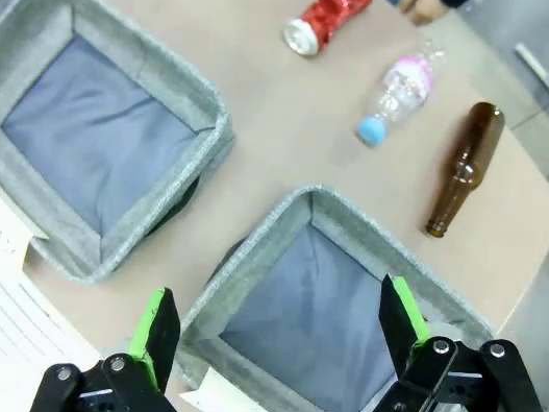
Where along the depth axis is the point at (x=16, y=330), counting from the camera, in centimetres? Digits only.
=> 49.1
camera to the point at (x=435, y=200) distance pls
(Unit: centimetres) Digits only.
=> 45.8
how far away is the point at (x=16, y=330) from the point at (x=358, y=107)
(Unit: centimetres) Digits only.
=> 61.4
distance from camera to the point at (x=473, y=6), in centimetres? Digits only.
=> 152.4
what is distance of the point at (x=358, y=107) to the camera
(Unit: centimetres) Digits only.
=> 45.4
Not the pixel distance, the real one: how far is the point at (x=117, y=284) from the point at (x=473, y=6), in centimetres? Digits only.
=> 194.6
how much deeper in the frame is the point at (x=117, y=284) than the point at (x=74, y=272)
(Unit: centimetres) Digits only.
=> 7.8
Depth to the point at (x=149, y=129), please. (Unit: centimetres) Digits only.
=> 41.1
